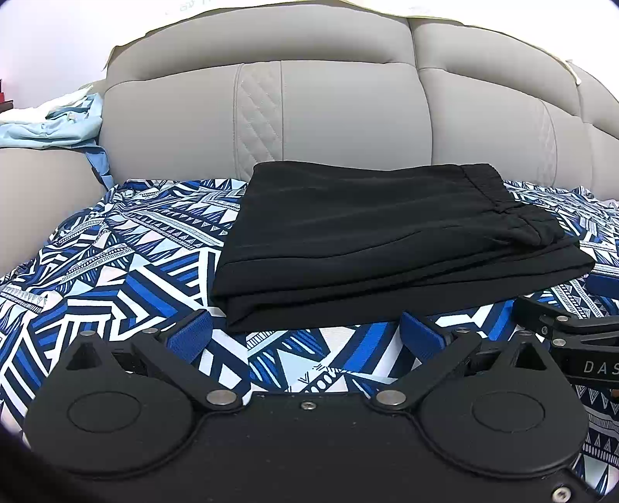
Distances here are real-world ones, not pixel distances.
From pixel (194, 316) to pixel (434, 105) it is 0.546 m.
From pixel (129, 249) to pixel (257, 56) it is 0.406 m.
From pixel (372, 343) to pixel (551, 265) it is 0.163 m.
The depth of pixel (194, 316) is 0.119 m.
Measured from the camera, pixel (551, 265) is 0.166 m away.
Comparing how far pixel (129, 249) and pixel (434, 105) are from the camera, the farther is pixel (434, 105).
